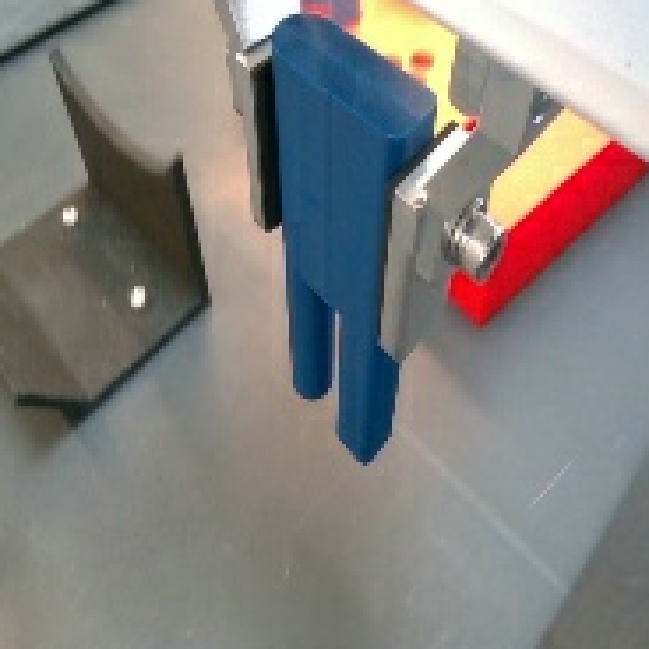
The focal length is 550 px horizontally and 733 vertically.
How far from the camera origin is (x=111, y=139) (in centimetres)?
29.8

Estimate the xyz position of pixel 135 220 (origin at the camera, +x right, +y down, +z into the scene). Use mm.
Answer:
(-111, -46, 326)

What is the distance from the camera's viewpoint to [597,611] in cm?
20.0

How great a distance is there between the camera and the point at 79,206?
34.7 cm

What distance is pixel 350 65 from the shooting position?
0.118 meters

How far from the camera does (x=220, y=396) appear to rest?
279mm

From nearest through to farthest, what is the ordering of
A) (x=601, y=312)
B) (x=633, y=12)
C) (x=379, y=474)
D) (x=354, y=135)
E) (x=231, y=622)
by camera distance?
(x=633, y=12) < (x=354, y=135) < (x=231, y=622) < (x=379, y=474) < (x=601, y=312)

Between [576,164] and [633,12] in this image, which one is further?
[576,164]

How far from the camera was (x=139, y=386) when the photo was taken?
0.932 feet

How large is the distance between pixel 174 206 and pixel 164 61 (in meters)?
0.216

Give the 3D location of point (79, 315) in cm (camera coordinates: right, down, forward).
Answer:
(-13.5, -0.3, 30.0)

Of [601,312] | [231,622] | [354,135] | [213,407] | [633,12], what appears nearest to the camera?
[633,12]

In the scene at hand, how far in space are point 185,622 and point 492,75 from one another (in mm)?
199

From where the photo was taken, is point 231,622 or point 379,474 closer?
point 231,622

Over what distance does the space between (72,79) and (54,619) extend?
21.9 centimetres

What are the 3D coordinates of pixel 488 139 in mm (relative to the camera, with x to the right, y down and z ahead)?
(29, -25, 99)

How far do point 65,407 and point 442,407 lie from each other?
7.54 inches

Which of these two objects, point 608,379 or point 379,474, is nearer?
point 379,474

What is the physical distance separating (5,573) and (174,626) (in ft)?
0.264

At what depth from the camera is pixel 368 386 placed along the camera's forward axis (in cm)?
15.6

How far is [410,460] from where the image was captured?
0.847ft

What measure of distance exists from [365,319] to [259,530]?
13.0cm

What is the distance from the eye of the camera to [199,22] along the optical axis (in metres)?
0.477
